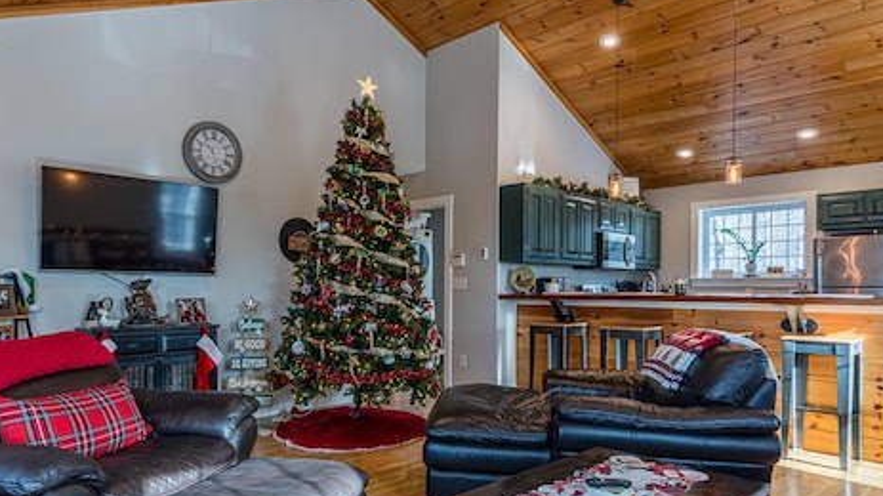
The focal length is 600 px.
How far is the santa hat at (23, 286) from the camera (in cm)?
401.2
